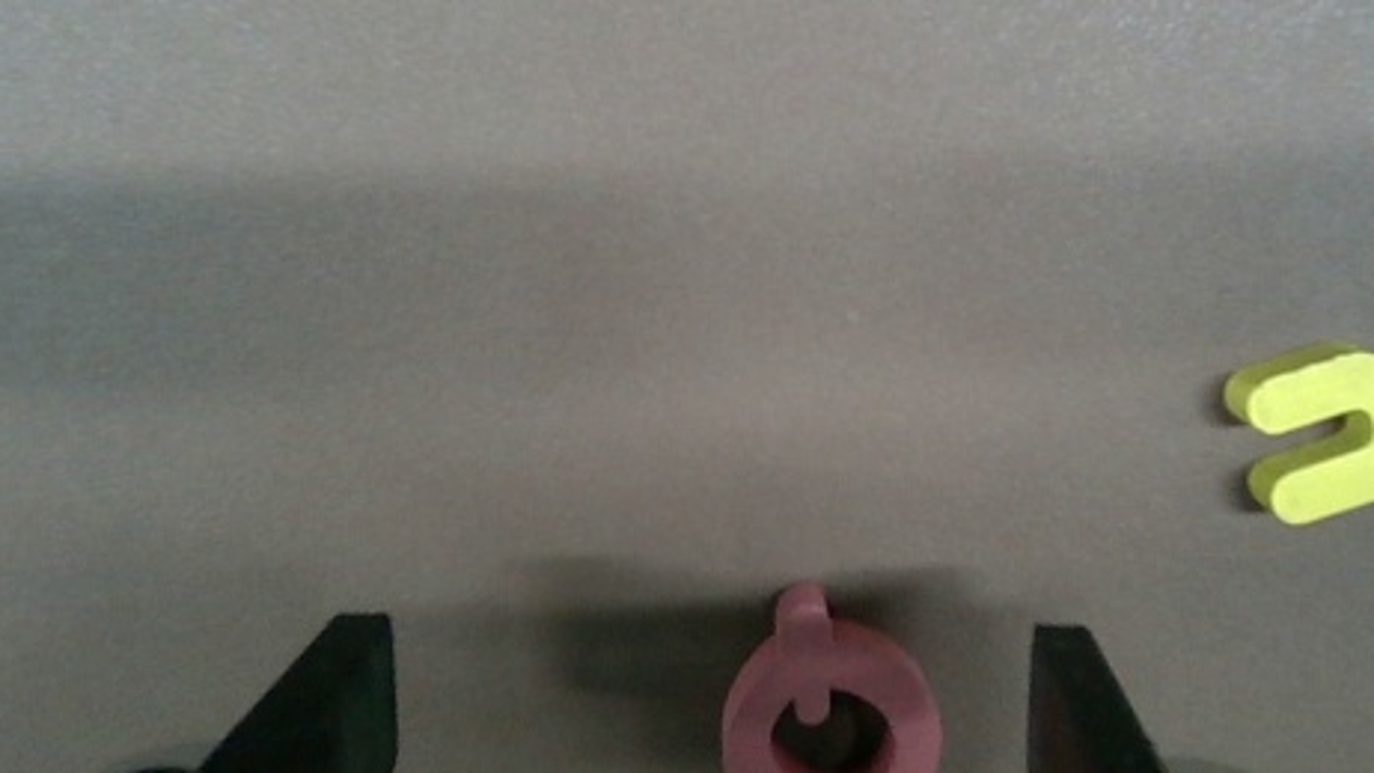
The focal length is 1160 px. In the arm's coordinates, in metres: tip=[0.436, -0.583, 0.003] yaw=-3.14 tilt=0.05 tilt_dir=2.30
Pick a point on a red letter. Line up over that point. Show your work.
Red letter: pixel (831, 726)
Where the gripper would land: (715, 653)
Offset right in the image ≈ 0.017 m
Offset up in the image ≈ -0.011 m
Image right, in the arm's axes = (cos(yaw), sin(yaw)) = (cos(-3.14), sin(-3.14)) = (-1.000, -0.002)
Image up, in the arm's axes = (-sin(yaw), cos(yaw)) = (0.002, -1.000)
Move = offset right * image right + offset up * image up = 0.017 * (-1.000, -0.002) + (-0.011) * (0.002, -1.000) = (-0.017, 0.011) m
Goal = tip + move = (0.436, -0.583) + (-0.017, 0.011) = (0.419, -0.572) m
Distance to move = sqrt((-0.017)^2 + 0.011^2) = 0.02025 m
Lined up already (within 0.02 m)? 0.02025 >= 0.02, so no
